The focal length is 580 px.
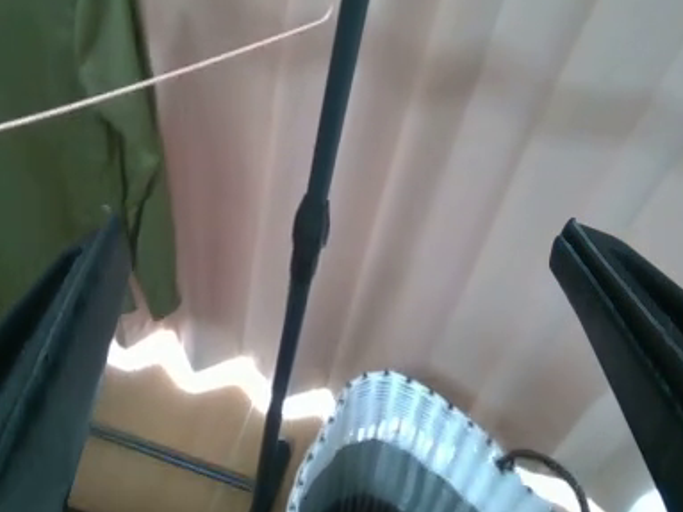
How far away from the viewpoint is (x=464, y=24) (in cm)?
74.5

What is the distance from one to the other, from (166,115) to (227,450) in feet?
2.213

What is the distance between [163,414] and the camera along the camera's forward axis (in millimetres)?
1171

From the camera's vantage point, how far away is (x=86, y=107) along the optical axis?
2.241ft

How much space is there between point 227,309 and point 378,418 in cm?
47.2

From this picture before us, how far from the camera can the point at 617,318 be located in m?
0.162

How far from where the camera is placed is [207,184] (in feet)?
3.245

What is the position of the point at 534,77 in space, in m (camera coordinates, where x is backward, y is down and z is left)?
(-0.790, -0.237, -0.254)

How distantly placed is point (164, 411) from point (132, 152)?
2.104 ft

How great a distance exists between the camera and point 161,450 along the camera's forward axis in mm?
1119

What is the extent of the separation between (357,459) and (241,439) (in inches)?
13.79

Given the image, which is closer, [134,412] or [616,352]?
[616,352]

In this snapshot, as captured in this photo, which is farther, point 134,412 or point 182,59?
point 134,412

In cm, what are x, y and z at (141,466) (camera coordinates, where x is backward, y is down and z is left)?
(-109.6, 41.0, 38.9)

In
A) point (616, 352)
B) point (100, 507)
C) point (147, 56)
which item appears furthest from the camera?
point (100, 507)

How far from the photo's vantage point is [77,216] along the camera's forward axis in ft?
2.528

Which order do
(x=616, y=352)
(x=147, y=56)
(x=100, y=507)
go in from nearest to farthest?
(x=616, y=352) < (x=147, y=56) < (x=100, y=507)

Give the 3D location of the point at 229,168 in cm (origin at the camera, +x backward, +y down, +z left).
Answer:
(-95.8, -14.5, 18.8)

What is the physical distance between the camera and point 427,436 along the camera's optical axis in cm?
89.1

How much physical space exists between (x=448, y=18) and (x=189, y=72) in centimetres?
36.4

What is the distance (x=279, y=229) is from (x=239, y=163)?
160 mm

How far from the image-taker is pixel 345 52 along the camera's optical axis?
45.8 cm
